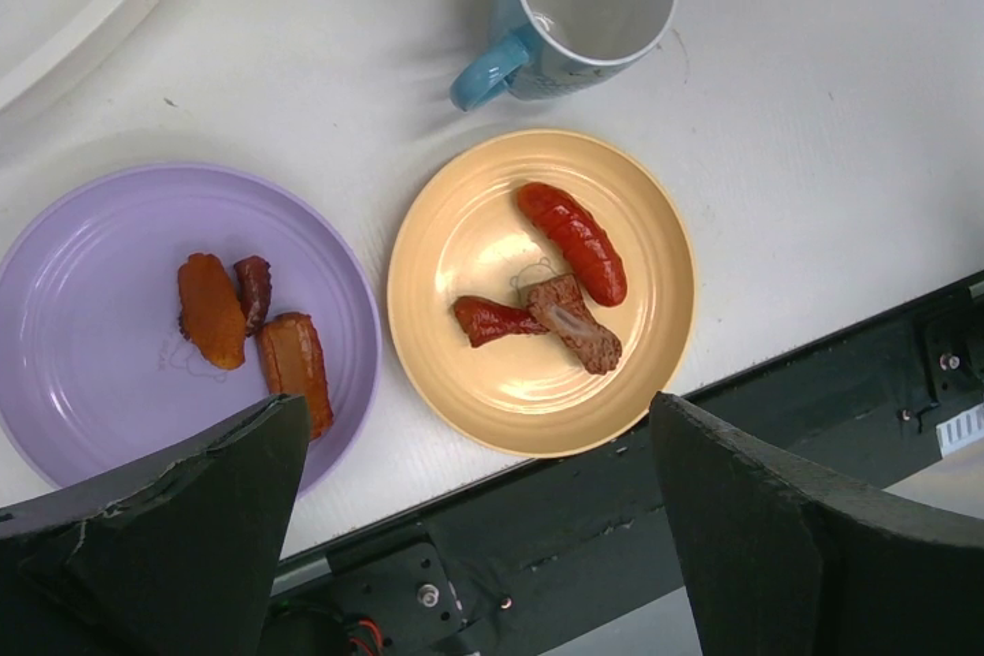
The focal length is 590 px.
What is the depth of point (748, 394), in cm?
43.5
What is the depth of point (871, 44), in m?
0.43
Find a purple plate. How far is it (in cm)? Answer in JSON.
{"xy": [105, 388], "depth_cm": 32.4}
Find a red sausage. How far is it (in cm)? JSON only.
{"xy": [548, 205], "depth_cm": 35.5}
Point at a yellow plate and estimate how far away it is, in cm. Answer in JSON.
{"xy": [511, 390], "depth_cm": 38.3}
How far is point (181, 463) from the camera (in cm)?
9.5
